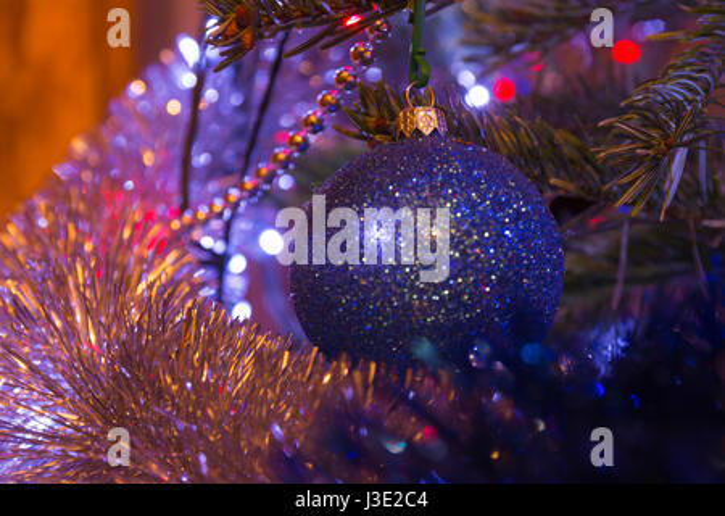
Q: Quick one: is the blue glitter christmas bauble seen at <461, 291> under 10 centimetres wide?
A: yes
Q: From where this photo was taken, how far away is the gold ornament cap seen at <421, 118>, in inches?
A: 11.1 inches
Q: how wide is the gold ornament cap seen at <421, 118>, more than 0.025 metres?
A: no
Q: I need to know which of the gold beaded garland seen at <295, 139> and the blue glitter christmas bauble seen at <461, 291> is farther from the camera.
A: the gold beaded garland
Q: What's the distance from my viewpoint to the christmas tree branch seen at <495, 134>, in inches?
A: 12.4 inches
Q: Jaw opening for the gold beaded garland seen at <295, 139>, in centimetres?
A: 0.7 centimetres
